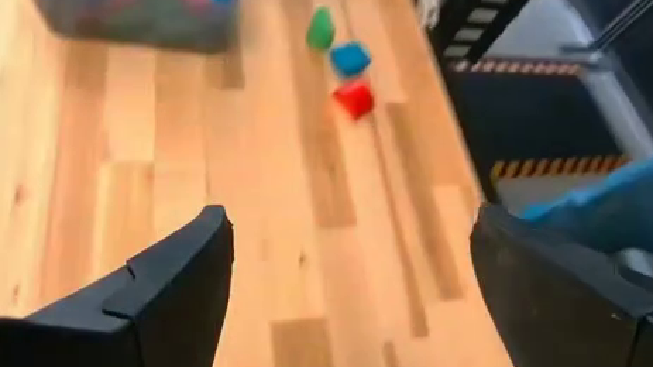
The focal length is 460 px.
1. Looking down the gripper's axis, how far ahead of the tips is the green block at column 322, row 30? Report lengths in millimeters. Return JSON.
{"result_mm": 413}
2. From the tips of the fingers, how far forward along the approach axis is the blue block at column 350, row 58? Report lengths in millimeters. Return JSON.
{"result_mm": 397}
